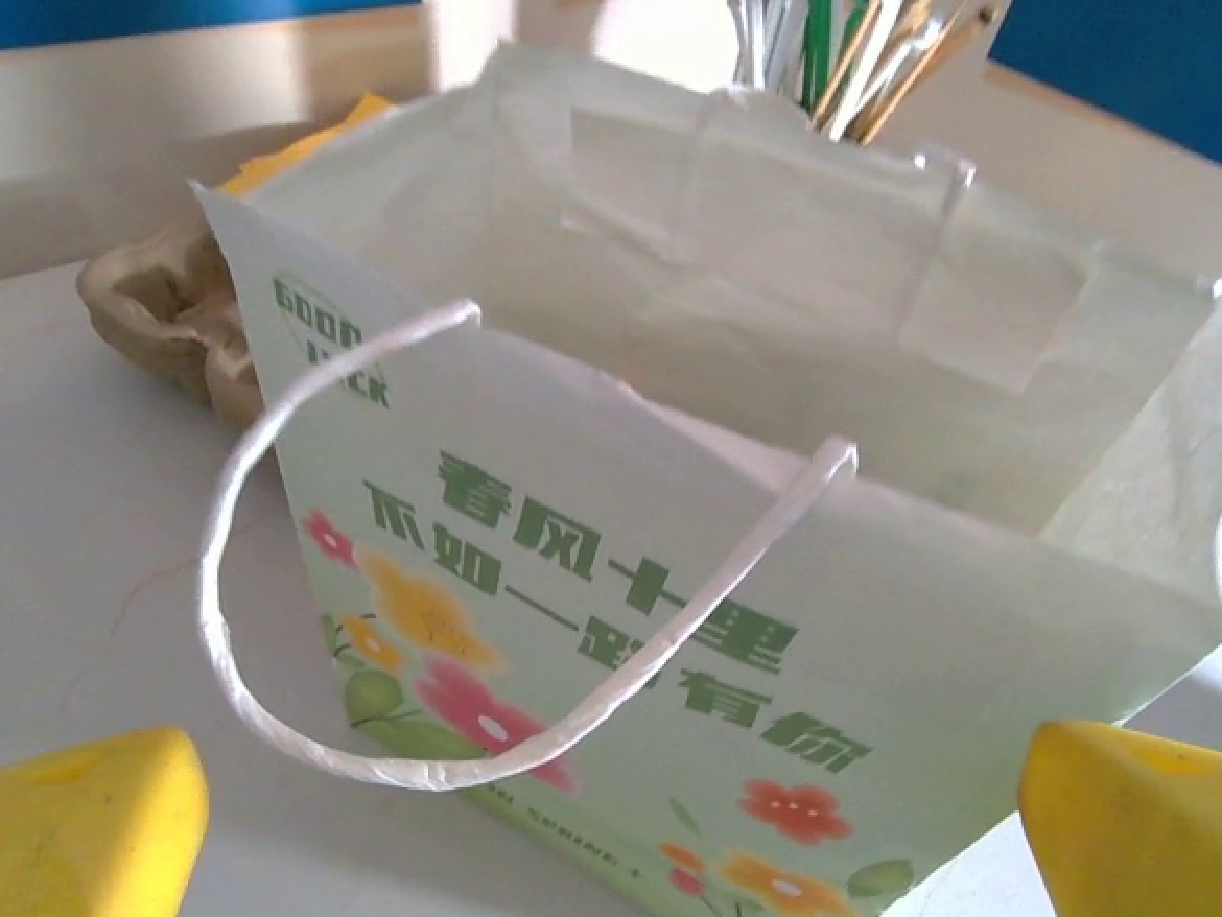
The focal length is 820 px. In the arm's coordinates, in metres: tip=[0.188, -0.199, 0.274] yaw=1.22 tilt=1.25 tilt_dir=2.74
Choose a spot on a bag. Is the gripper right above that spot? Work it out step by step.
Bag: pixel (583, 510)
Going straight down, the gripper lands: below the picture
Offset right in the picture: about 0.000 m
Offset up in the picture: about 0.072 m
Picture right, in the arm's axes = (cos(yaw), sin(yaw)) = (cos(1.22), sin(1.22)) = (0.344, 0.939)
Picture up, in the arm's axes = (-sin(yaw), cos(yaw)) = (-0.939, 0.344)
Move = offset right * picture right + offset up * picture up = 0.000 * (0.344, 0.939) + 0.072 * (-0.939, 0.344) = (-0.068, 0.025) m
Target = tip + move = (0.188, -0.199) + (-0.068, 0.025) = (0.120, -0.174) m
Length of the move = sqrt((-0.068)^2 + 0.025^2) = 0.072 m
Lined up (within 0.02 m)? 0.072 >= 0.02, so no
